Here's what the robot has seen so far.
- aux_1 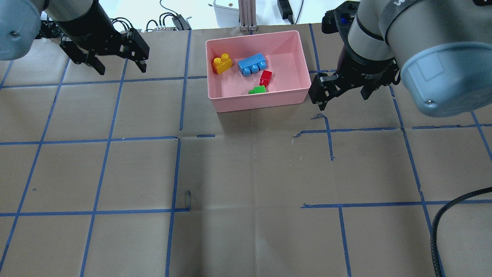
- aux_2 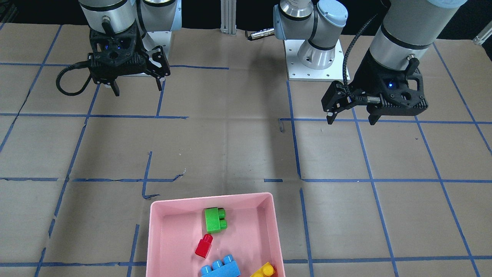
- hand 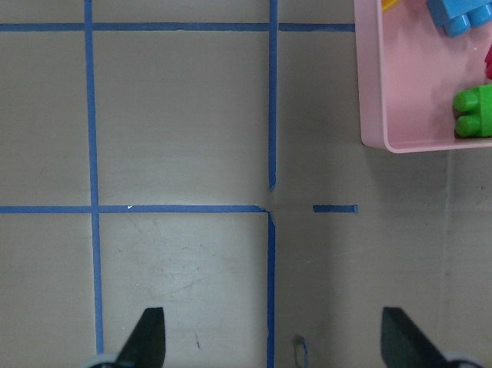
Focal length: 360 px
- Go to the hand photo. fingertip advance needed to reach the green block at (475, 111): 303 millimetres
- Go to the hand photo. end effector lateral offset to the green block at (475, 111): right by 270 millimetres
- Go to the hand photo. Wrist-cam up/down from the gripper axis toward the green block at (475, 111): up
